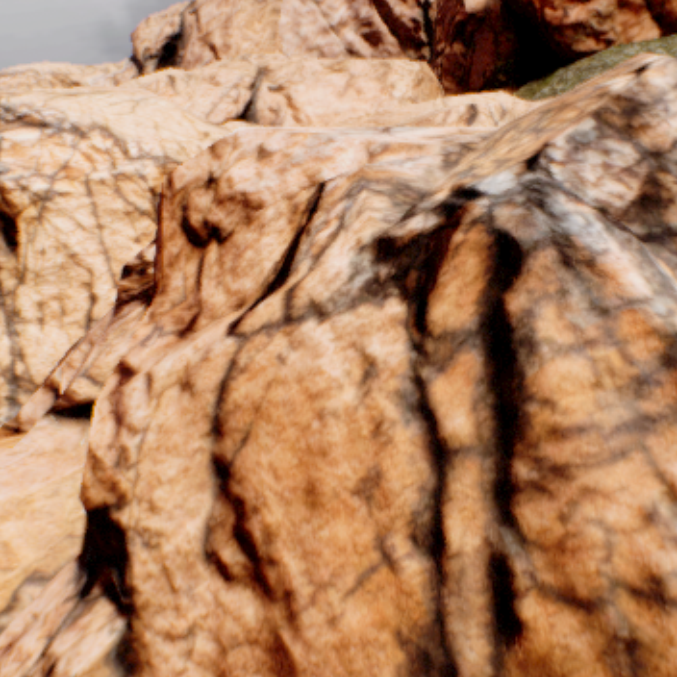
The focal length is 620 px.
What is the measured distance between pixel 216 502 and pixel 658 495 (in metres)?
4.62

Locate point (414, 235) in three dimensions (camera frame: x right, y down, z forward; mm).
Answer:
(806, -1090, 6229)

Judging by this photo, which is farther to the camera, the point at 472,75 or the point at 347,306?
the point at 472,75

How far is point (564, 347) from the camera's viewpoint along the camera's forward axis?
4.88 metres

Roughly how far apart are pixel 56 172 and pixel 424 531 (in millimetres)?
20692

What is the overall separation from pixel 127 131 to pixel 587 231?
2122 centimetres

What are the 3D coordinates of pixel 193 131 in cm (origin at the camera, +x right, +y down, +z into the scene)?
(-559, -826, 2422)

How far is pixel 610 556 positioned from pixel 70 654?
6.19m

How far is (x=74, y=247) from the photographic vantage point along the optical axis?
21751mm

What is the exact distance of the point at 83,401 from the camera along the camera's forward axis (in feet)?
39.9

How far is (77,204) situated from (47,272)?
2.44 metres

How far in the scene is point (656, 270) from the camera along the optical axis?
4.96m

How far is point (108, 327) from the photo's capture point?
13.0 metres

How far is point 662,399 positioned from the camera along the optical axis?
4.49 m

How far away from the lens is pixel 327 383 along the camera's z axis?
6547 mm

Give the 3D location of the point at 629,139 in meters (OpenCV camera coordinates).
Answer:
(3.10, -2.12, 5.99)

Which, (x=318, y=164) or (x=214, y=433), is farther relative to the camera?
(x=318, y=164)

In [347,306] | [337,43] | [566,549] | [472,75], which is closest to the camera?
[566,549]

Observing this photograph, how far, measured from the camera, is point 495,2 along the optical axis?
4836 cm

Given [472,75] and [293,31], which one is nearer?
[472,75]

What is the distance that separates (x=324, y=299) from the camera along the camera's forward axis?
6868 mm

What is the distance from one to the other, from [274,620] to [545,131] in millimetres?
5886

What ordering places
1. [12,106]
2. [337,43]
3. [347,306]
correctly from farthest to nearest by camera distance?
1. [337,43]
2. [12,106]
3. [347,306]
